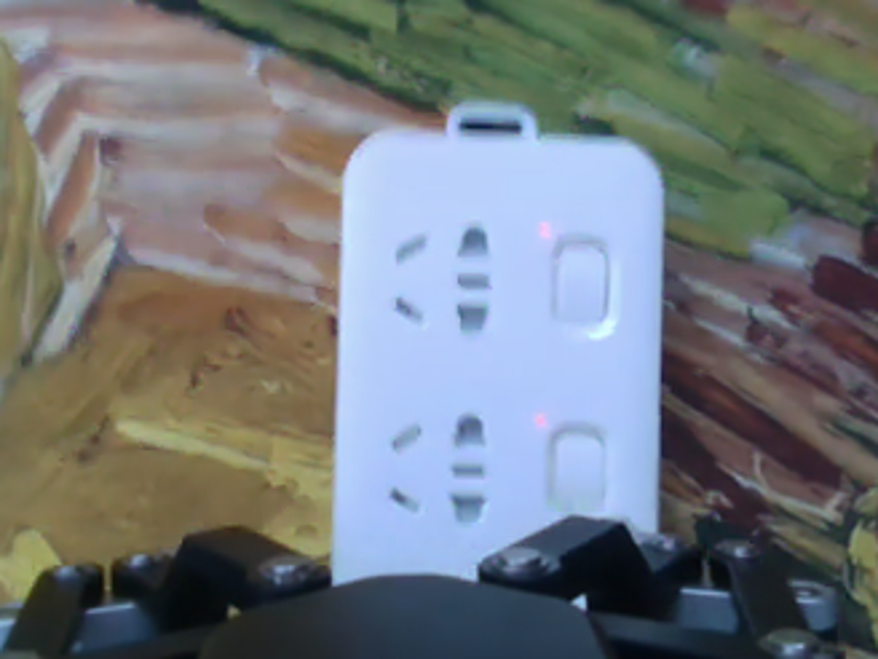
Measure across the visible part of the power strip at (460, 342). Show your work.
Real size ≈ 7.2 cm
Opposite edges: (340, 339), (659, 347)
Size in the image = √((659 − 340)² + (347 − 339)²) = 319 px
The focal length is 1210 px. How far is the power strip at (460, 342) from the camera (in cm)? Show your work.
Depth = focal length × real size / size in the image = 1210 × 7.2 / 319 = 27.3 cm
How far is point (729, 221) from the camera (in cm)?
30.2
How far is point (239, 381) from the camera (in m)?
0.294
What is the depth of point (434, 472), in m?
0.269
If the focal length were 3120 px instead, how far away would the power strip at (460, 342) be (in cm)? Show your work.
Depth = focal length × real size / size in the image = 3120 × 7.2 / 319 = 70.4 cm
